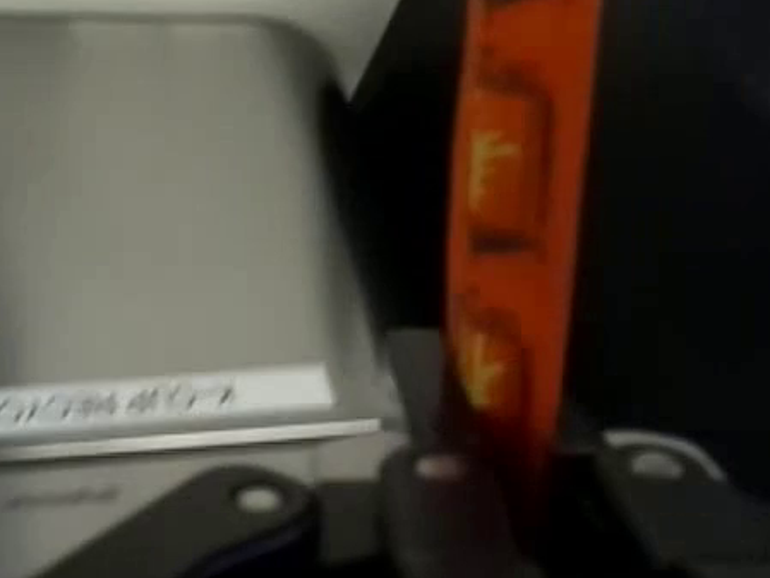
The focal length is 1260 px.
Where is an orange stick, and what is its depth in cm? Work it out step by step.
Pixel: (542, 38)
Edges: (461, 68), (594, 80)
Size in the image = √((594 − 461)² + (80 − 68)²) = 134 px
Actual size ≈ 1.4 cm
Depth = focal length × actual size ÷ size in the image = 1260 × 1.4 ÷ 134 = 13.2 cm
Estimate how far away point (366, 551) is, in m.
0.122
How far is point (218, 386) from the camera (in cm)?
30.8
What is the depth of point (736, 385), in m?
0.279
